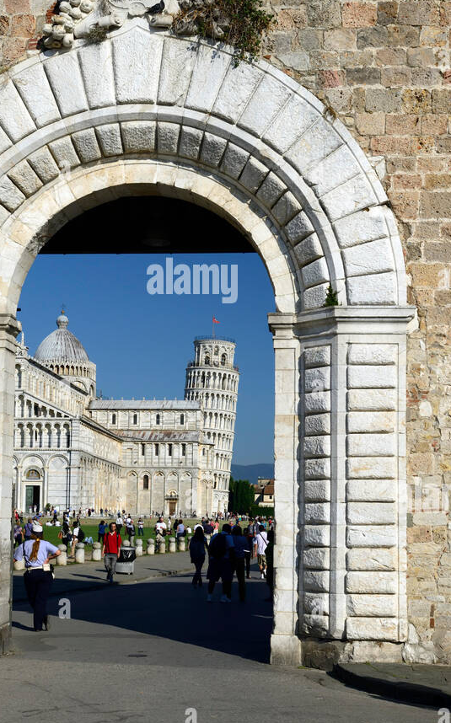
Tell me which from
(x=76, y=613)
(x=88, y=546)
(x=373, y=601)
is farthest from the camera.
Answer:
(x=88, y=546)

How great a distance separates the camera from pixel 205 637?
1285 cm

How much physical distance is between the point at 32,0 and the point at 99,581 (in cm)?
1679

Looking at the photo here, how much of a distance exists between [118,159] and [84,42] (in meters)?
1.18

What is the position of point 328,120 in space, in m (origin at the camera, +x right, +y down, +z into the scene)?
(0.98, -2.29, 10.39)

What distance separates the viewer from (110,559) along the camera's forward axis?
2454cm

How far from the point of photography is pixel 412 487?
1004 cm

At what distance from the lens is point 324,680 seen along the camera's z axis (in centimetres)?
950

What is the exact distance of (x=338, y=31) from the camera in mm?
10458

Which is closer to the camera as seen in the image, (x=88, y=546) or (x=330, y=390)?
(x=330, y=390)

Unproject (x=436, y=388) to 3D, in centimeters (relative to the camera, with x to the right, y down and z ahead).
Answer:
(193, 24, 1016)

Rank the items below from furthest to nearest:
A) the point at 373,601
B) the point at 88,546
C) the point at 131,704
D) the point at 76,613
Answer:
the point at 88,546
the point at 76,613
the point at 373,601
the point at 131,704

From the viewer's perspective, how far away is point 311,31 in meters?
10.5

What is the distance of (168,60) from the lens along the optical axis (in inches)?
417

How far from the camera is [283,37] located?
10.5 metres

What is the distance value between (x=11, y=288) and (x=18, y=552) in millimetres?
18118

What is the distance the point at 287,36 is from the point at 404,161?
65.5 inches

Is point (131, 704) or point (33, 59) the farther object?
point (33, 59)

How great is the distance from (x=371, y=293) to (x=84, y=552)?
27.4 metres

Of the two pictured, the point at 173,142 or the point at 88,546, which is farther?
the point at 88,546

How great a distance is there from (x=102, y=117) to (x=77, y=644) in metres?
5.71

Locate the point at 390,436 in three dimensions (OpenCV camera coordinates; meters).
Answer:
(1.49, 0.67, 9.97)

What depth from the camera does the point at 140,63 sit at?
1058cm
